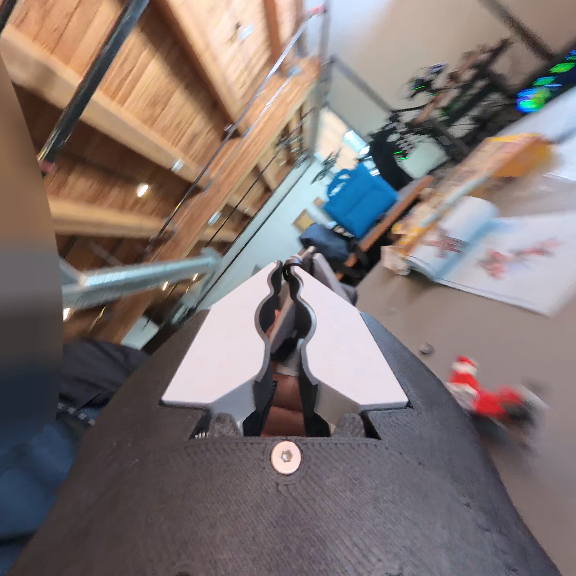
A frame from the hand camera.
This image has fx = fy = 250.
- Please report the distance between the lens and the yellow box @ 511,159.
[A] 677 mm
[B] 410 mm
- B
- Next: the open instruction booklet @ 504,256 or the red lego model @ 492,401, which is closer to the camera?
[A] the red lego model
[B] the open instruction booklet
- A
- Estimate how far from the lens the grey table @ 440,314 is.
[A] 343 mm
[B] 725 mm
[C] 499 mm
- A
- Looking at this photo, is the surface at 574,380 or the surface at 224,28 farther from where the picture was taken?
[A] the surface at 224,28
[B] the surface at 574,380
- A
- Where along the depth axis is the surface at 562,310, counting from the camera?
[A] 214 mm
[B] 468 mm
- A
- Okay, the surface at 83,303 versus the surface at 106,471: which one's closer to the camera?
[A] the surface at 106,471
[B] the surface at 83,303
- A
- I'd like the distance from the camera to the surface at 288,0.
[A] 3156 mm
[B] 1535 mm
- A
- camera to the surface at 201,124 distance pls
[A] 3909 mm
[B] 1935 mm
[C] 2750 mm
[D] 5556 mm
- A
